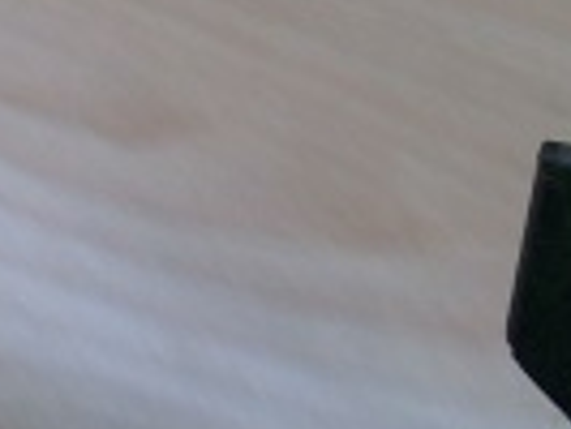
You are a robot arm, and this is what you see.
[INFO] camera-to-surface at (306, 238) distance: 7.2 inches.
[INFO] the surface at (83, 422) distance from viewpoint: 6.0 inches.
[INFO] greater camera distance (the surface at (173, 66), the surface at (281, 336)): The surface at (173, 66).
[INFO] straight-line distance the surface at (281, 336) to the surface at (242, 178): 1.3 inches.
